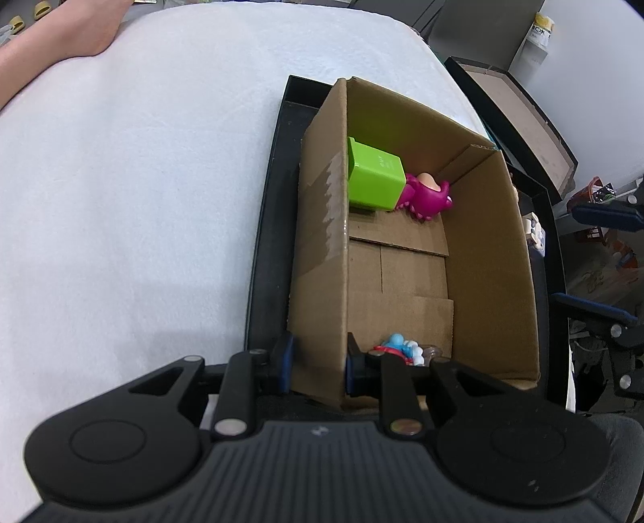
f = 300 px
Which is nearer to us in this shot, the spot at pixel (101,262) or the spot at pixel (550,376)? spot at pixel (101,262)
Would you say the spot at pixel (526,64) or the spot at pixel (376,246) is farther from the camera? spot at pixel (526,64)
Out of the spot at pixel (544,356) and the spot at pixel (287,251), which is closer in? spot at pixel (287,251)
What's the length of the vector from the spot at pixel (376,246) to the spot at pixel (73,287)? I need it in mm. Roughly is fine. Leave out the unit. 255
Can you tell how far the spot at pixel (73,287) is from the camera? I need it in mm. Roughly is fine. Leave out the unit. 173
